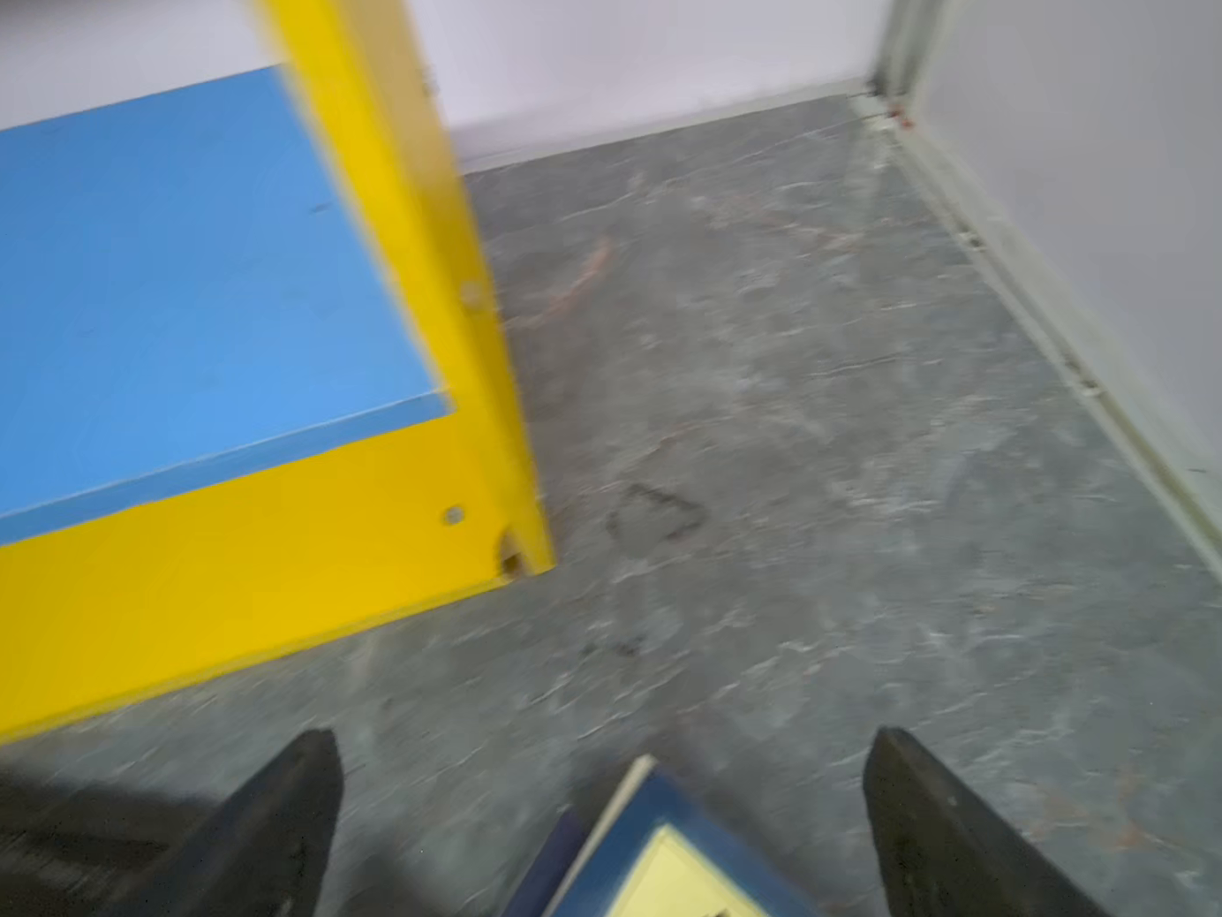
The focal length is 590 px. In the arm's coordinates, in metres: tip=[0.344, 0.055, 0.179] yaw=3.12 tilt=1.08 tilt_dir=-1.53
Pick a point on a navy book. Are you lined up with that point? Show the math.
Navy book: pixel (671, 895)
Spot straight below the gripper: (634, 817)
Gap right in the image ~ 0.010 m
Gap up in the image ~ -0.020 m
Image right, in the arm's axes = (cos(yaw), sin(yaw)) = (cos(3.12), sin(3.12)) = (-1.000, 0.022)
Image up, in the arm's axes = (-sin(yaw), cos(yaw)) = (-0.022, -1.000)
Move = gap right * image right + gap up * image up = 0.010 * (-1.000, 0.022) + (-0.020) * (-0.022, -1.000) = (-0.010, 0.020) m
New position = tip + move = (0.344, 0.055) + (-0.010, 0.020) = (0.334, 0.075) m
Distance to move = sqrt((-0.010)**2 + 0.020**2) = 0.022 m
Lined up (within 0.02 m)? 0.022 >= 0.02, so no
